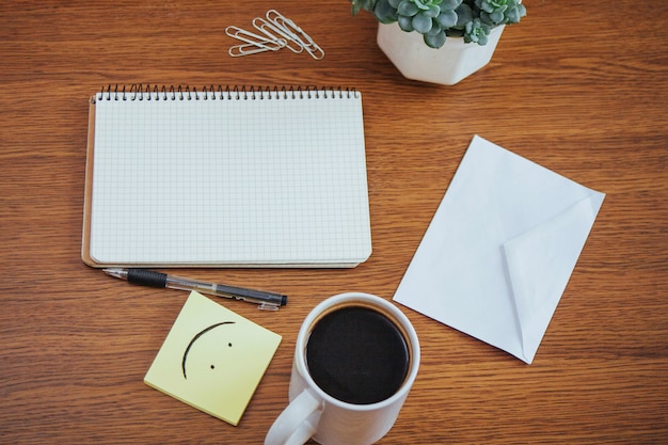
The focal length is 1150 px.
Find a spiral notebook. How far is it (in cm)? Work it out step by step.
Pixel: (225, 177)
Opposite edges: (86, 177), (366, 177)
Apparent size = 366 - 86 = 280 px
Actual size ≈ 22.3 cm
Distance from the camera = focal length × actual size / apparent size = 1150 × 22.3 / 280 = 91.6 cm
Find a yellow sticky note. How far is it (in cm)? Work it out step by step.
Pixel: (212, 359)
Opposite edges: (144, 377), (280, 342)
Apparent size = √((280 - 144)² + (377 - 342)²) = 140 px
Actual size ≈ 10.5 cm
Distance from the camera = focal length × actual size / apparent size = 1150 × 10.5 / 140 = 86.2 cm
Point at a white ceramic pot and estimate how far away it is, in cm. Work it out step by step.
Pixel: (432, 58)
Opposite edges: (380, 48), (489, 60)
Apparent size = √((489 - 380)² + (60 - 48)²) = 110 px
Actual size ≈ 9.1 cm
Distance from the camera = focal length × actual size / apparent size = 1150 × 9.1 / 110 = 95.1 cm
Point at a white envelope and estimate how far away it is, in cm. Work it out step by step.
Pixel: (501, 249)
Opposite edges: (460, 330), (541, 168)
Apparent size = √((541 - 460)² + (330 - 168)²) = 181 px
Actual size ≈ 14.5 cm
Distance from the camera = focal length × actual size / apparent size = 1150 × 14.5 / 181 = 92.1 cm
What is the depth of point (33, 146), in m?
0.931
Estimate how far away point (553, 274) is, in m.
0.917
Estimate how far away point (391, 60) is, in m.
0.987
